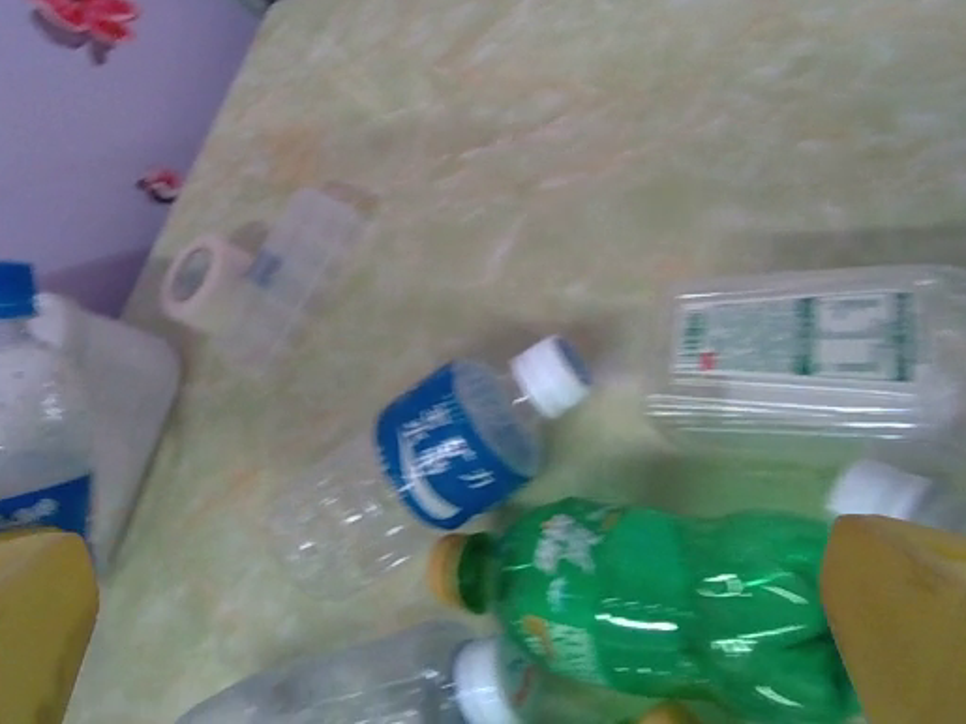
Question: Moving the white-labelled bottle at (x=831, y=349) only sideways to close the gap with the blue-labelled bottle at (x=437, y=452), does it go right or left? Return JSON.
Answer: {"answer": "left"}

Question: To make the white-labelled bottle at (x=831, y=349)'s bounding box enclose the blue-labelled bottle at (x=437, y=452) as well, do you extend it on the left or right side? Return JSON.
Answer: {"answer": "left"}

